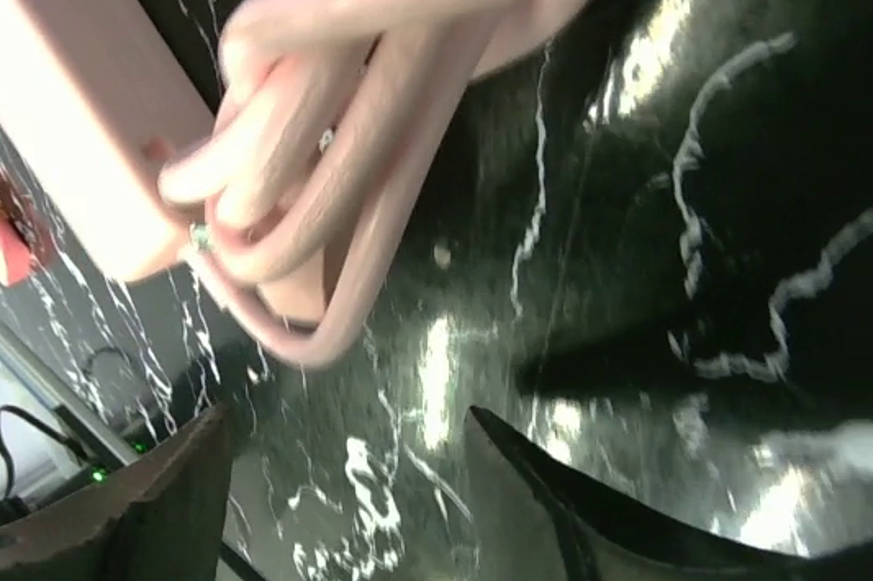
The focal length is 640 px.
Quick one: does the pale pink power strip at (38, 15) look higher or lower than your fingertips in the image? higher
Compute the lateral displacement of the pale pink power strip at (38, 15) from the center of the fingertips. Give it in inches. left 2.7 in
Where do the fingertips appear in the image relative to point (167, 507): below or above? above
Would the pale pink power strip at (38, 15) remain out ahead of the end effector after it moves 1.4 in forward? yes
